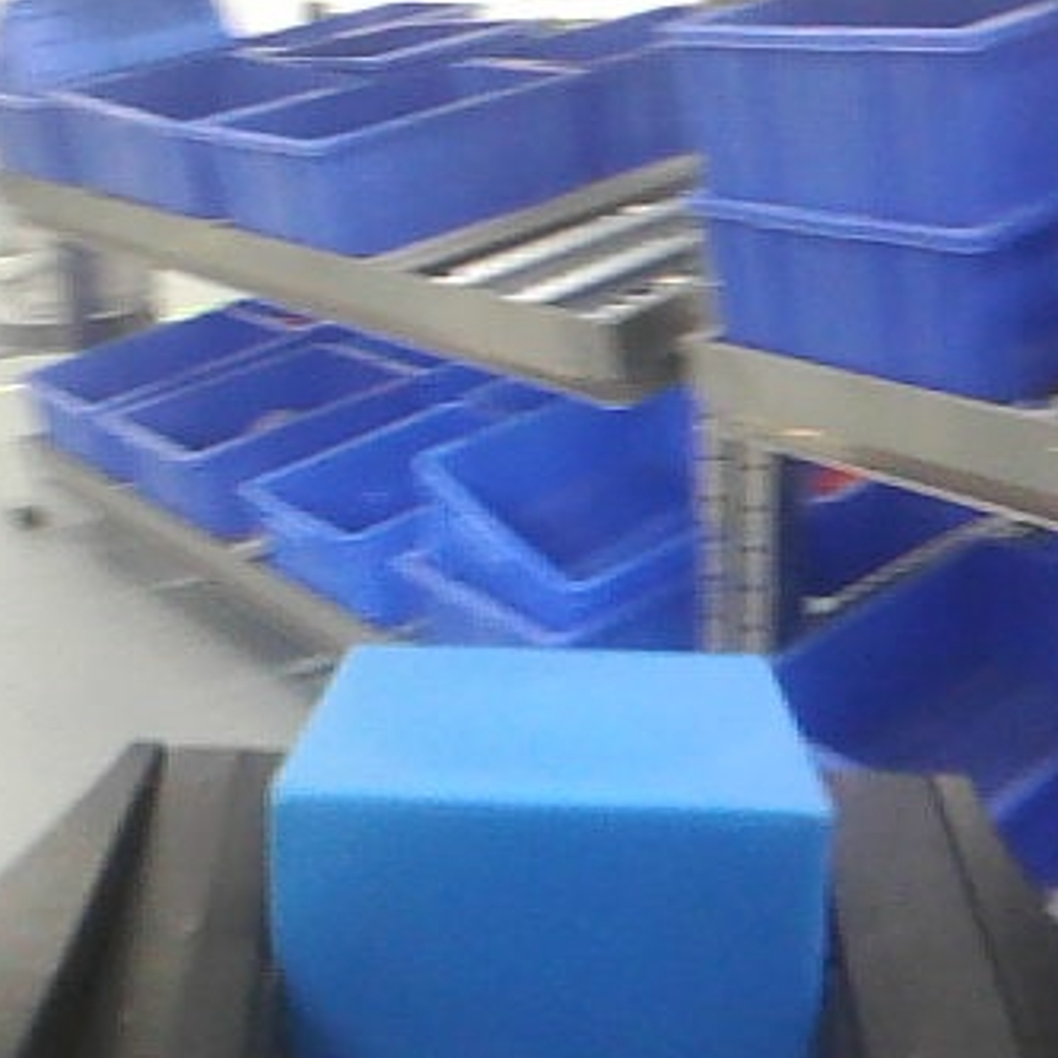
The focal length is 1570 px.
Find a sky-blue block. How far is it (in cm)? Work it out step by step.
Location: (551, 859)
Opposite edges: (281, 965), (821, 981)
Apparent span = sqrt((821 - 281)**2 + (981 - 965)**2) = 540 px
True span ~ 3.1 cm
Depth = focal length * true span / apparent span = 1570 * 3.1 / 540 = 9.0 cm
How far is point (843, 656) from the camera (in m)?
1.724
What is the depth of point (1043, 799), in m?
1.444
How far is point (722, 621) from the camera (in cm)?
174.9
